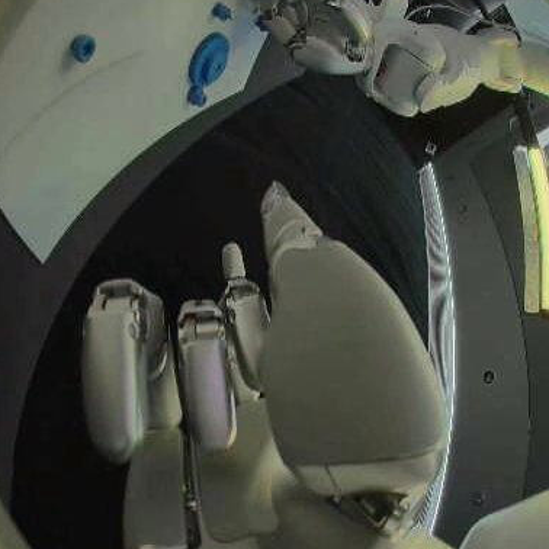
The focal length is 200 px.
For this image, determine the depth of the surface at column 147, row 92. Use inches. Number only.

5.6

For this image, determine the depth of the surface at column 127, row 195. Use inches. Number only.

8.9

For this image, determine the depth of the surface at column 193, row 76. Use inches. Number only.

6.9

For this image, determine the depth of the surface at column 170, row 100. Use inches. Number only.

7.2

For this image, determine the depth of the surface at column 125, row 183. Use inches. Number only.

8.4

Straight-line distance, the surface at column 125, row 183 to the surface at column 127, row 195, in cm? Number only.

1.9

